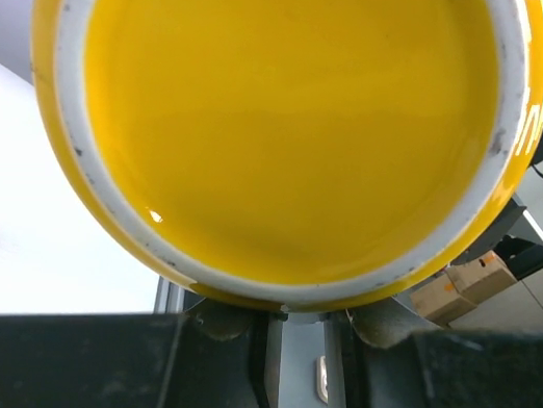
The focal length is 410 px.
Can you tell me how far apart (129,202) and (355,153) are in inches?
1.57

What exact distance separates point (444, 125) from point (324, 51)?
2.3 centimetres

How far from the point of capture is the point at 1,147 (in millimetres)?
464

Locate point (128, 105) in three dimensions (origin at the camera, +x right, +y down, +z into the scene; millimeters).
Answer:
(-23, -16, 67)

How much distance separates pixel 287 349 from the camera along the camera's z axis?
24.99 inches

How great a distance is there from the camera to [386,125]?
0.064m

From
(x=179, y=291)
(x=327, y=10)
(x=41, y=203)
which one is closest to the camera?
(x=327, y=10)

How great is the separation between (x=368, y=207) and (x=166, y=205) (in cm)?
3.6

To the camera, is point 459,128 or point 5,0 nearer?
point 459,128

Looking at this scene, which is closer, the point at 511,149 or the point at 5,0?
the point at 511,149

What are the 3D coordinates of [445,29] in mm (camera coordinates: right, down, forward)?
(26, -26, 58)

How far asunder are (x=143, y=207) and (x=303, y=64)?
0.122 ft

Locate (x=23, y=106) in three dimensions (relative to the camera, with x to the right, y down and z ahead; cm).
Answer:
(-30.8, -12.1, 52.0)

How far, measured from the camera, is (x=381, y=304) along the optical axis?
3.26 inches

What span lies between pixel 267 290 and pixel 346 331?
1.7 cm

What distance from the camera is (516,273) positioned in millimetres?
3543

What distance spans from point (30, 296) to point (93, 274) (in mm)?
72

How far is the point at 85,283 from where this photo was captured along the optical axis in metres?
0.446

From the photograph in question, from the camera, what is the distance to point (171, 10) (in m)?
0.062

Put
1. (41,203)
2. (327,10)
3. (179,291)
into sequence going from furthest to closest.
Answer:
(179,291)
(41,203)
(327,10)

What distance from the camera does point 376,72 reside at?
0.200ft

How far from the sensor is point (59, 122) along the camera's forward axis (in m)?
0.069

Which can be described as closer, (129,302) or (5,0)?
(129,302)
